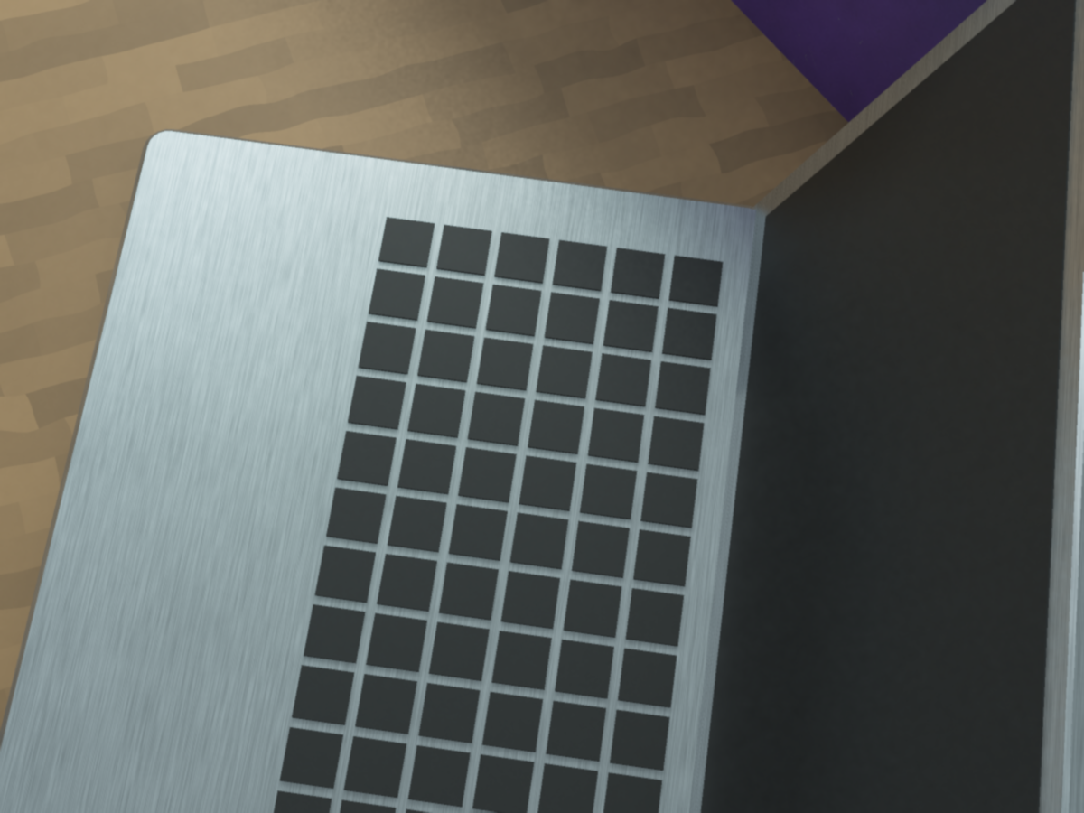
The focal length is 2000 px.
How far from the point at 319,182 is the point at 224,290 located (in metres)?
0.049

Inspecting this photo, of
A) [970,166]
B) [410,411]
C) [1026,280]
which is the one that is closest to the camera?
[1026,280]

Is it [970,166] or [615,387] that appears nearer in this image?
[970,166]

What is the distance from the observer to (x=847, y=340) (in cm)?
56.5

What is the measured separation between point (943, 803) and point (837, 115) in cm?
30.2

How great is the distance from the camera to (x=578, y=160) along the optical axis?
2.227 ft

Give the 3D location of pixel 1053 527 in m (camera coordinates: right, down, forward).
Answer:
(0.113, 0.027, 0.440)

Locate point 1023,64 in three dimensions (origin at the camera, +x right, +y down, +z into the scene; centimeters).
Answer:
(12.2, -8.7, 50.8)

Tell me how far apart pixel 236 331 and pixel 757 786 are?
223 millimetres

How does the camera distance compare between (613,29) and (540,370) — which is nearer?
(540,370)

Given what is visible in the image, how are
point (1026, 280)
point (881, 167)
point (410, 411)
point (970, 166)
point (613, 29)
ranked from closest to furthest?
point (1026, 280) < point (970, 166) < point (881, 167) < point (410, 411) < point (613, 29)

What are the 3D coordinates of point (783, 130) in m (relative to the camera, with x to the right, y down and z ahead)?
(0.083, -0.094, 0.685)

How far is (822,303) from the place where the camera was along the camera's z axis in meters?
0.588

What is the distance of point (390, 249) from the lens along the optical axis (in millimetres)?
650

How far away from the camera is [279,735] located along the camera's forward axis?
0.591 meters

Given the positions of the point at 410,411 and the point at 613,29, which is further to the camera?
the point at 613,29

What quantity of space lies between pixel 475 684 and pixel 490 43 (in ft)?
0.757

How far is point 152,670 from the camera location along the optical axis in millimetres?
597

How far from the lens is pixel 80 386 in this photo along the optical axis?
64.4cm

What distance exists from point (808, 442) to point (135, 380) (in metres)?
0.214

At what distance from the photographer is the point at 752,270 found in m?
0.648

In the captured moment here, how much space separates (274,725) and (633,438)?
0.465ft

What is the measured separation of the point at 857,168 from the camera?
23.19 inches
